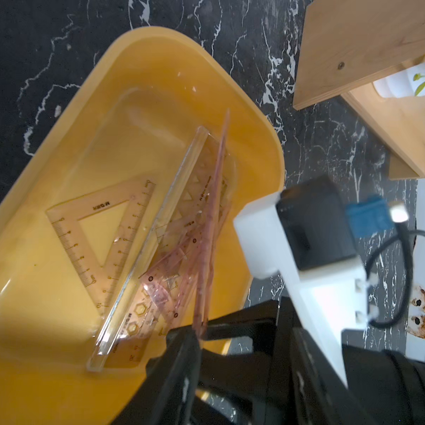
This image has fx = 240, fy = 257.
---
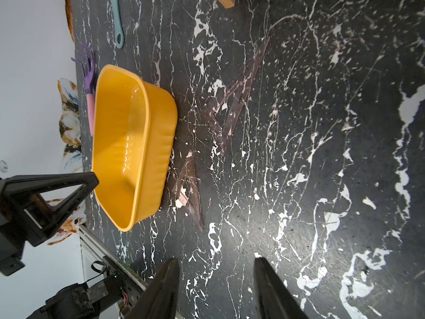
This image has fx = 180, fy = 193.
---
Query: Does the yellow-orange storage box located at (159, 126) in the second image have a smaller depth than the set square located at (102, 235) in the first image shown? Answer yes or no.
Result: no
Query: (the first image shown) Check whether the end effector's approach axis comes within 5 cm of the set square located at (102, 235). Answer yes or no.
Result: no
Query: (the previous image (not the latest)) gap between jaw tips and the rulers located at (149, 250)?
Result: approx. 14.0 cm
